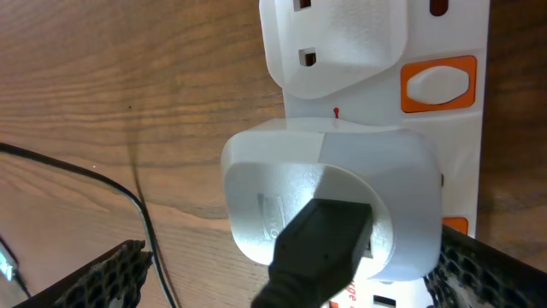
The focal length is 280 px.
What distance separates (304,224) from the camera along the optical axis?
0.06 meters

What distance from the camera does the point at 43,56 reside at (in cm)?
22.1

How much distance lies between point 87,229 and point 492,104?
332 millimetres

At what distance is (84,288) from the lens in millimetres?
66

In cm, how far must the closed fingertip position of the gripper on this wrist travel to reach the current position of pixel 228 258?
10.5

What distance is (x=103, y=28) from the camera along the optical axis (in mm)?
179

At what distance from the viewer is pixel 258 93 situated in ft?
0.46

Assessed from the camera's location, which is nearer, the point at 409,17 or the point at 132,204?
the point at 409,17

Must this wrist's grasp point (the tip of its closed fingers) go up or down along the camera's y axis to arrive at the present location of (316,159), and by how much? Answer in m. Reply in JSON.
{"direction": "up", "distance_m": 0.033}

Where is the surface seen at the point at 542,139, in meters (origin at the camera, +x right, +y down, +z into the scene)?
(0.094, -0.004, 0.095)

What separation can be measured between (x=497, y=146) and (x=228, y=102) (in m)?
0.12

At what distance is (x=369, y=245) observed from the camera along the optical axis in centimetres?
7.2

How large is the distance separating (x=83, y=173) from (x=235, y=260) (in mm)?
161

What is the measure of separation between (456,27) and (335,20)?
35 mm

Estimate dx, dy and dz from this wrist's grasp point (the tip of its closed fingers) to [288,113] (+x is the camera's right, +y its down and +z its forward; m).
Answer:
(0.007, -0.050, 0.014)

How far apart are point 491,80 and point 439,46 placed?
3.1cm

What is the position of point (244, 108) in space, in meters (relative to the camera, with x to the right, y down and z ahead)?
(-0.014, -0.023, 0.147)

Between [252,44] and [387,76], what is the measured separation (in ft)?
0.23

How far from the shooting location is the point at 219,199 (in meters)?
0.18

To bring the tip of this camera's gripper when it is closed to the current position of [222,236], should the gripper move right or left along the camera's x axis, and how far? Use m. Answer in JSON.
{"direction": "left", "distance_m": 0.032}

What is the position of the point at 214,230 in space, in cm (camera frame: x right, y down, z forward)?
(-3.8, 5.3, 18.7)

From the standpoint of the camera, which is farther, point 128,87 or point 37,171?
point 37,171

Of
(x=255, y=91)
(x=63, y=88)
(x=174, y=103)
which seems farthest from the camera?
(x=63, y=88)

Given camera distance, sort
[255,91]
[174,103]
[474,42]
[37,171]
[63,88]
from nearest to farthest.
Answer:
1. [474,42]
2. [255,91]
3. [174,103]
4. [63,88]
5. [37,171]

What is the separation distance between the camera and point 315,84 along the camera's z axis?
0.322ft

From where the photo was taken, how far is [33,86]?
0.795ft
